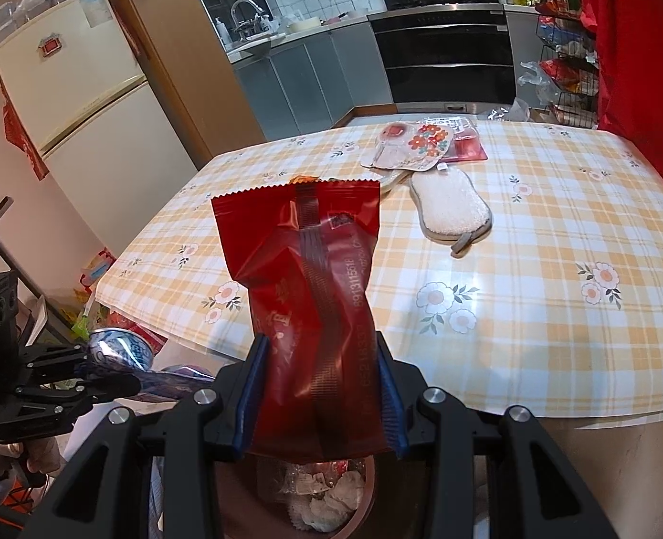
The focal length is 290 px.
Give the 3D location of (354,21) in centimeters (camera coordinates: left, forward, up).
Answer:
(-17.6, 144.3, 166.1)

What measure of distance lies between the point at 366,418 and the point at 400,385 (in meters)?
0.021

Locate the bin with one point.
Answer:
[242, 536]

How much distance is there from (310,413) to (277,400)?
1.3 centimetres

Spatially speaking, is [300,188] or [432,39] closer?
[300,188]

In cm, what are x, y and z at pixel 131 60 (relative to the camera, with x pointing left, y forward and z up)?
(69.4, 64.8, 73.9)

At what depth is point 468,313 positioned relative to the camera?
0.847 ft

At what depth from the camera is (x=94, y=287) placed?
3.211 ft

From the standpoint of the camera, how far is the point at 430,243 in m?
0.333

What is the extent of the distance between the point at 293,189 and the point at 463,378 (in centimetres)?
20.2

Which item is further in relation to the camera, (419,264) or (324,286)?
(419,264)

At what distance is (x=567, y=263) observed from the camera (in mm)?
249

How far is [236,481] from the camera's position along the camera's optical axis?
371 mm

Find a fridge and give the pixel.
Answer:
[85, 121]

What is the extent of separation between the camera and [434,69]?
60.58 inches

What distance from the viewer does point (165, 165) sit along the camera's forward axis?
2.991ft

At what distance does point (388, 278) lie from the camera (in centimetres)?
31.7

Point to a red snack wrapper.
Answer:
(314,307)

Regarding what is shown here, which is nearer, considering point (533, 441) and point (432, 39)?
point (533, 441)

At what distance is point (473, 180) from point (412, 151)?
109 mm
